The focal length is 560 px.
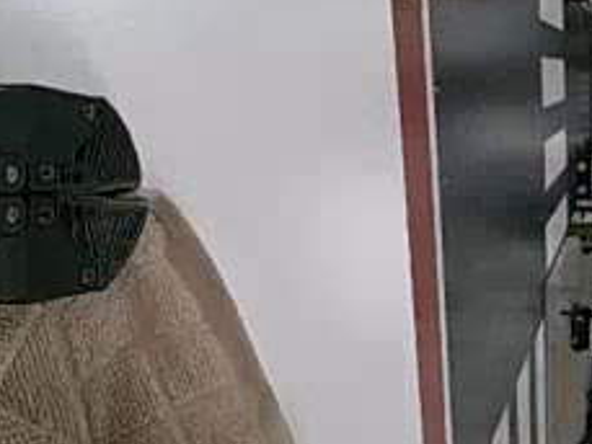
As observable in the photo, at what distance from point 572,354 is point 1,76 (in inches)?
343.10

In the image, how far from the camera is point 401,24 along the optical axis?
8.284 feet

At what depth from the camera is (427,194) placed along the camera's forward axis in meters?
2.859

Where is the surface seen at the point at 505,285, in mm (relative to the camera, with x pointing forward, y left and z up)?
(4391, -1672, -505)

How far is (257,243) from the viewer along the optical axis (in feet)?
0.953

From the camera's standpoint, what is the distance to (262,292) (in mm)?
297

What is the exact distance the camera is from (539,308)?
223.92 inches

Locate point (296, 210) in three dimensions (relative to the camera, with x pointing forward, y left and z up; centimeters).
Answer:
(31.9, -0.1, 0.7)

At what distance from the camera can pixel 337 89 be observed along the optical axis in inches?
13.78

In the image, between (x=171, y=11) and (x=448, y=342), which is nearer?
(x=171, y=11)

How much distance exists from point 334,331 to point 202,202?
146mm

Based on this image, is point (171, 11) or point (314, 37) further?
point (314, 37)

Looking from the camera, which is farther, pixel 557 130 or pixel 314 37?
pixel 557 130

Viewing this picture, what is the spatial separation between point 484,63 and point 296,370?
3.861 metres

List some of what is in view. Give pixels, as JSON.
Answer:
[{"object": "towel", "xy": [158, 391]}]

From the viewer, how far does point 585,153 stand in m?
9.178

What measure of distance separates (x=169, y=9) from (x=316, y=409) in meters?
0.242

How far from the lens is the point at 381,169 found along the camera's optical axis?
1.333 ft
